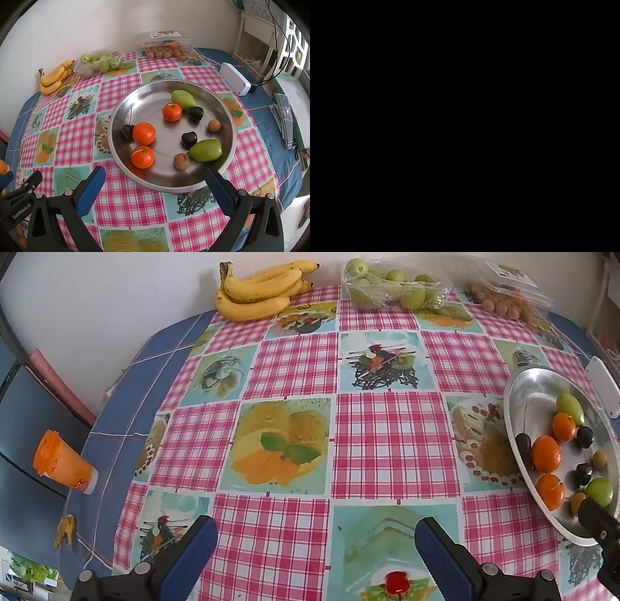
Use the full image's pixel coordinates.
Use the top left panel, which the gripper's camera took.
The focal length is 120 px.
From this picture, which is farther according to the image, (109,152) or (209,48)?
(209,48)

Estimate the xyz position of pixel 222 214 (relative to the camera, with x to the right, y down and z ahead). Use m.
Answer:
(0.113, 0.134, 0.137)

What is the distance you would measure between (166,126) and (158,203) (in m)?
0.14

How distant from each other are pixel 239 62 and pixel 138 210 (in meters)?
0.69

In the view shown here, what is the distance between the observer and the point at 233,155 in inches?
6.23

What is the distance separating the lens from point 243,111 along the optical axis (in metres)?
0.23

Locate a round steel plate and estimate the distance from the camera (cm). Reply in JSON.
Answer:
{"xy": [155, 93], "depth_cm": 26.0}

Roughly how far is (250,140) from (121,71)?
0.41 metres

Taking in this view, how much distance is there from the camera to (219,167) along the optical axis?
15.5 cm

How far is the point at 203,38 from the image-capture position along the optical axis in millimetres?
382

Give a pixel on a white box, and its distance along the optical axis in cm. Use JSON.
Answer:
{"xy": [234, 78], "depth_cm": 25.6}

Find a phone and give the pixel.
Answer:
[286, 120]

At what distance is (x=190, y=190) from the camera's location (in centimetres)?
14.2

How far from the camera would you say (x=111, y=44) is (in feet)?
1.22

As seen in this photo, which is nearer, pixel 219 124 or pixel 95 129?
pixel 219 124

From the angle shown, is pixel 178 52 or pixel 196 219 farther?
pixel 178 52

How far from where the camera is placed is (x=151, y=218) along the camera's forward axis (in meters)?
0.15

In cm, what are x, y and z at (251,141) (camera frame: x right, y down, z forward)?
(21.1, 1.8, 19.4)

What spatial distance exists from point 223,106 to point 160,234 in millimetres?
256

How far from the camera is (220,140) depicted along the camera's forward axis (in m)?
0.20
